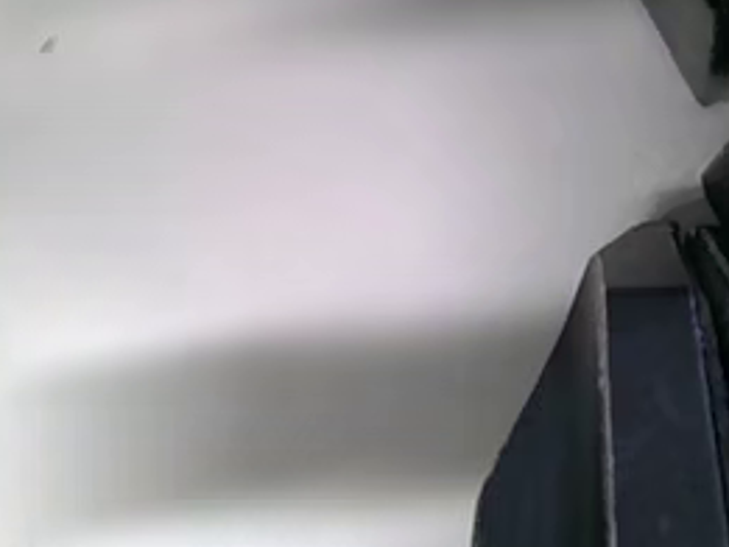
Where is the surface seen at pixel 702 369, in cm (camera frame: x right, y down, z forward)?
(2.1, 0.6, 6.9)

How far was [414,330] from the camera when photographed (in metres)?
0.100

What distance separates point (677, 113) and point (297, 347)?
41 mm

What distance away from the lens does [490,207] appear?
3.94 inches

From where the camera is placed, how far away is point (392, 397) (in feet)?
0.325

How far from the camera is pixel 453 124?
0.102 m

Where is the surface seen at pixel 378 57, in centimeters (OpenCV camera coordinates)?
(0.1, -2.0, 10.4)

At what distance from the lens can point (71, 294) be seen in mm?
106

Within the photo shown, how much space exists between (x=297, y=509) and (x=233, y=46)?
43 mm

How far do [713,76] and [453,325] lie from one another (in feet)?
0.103

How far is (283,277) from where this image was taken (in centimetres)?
10.3

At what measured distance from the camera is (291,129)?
0.342 ft

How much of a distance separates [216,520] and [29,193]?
0.035m

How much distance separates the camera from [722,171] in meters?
0.087

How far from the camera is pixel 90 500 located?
104 millimetres

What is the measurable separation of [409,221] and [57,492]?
39mm

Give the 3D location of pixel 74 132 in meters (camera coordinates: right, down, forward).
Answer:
(-0.027, -0.014, 0.108)
